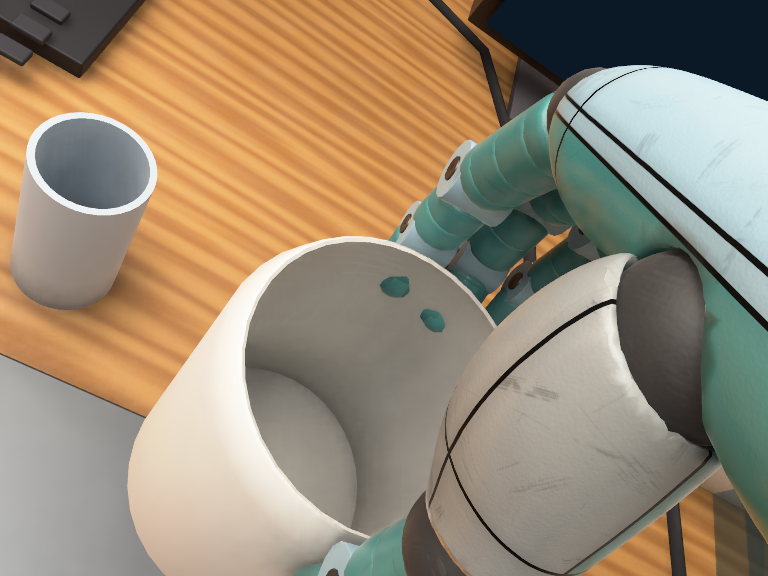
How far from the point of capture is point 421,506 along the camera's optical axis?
4.70 inches

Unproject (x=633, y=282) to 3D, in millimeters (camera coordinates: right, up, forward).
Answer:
(33, 1, 88)

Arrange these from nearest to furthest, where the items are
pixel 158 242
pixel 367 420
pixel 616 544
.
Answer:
pixel 616 544
pixel 367 420
pixel 158 242

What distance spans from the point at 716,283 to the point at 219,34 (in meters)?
0.647

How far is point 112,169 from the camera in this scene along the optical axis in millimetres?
425

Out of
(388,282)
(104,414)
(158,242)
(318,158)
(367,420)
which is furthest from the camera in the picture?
(318,158)

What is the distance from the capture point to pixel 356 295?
235 mm

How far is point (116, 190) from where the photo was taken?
43.9 cm

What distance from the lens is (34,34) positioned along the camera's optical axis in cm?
51.5

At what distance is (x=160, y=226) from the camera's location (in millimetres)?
526

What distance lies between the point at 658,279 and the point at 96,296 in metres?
0.445

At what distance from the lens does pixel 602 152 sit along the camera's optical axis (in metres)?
0.110

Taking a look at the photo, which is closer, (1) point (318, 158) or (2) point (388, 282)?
(2) point (388, 282)

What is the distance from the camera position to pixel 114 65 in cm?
56.9

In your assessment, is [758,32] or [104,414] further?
[758,32]

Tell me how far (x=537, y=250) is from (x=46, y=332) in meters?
0.498

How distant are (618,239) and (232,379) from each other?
97mm

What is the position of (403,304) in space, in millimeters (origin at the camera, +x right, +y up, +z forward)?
(7, -6, 232)

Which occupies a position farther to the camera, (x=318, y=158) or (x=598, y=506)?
(x=318, y=158)

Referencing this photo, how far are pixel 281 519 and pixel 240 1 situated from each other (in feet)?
2.086

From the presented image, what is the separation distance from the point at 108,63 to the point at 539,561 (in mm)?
580

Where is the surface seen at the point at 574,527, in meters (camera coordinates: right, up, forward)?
(0.026, -0.033, 0.093)

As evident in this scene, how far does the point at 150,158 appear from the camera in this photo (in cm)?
39.5
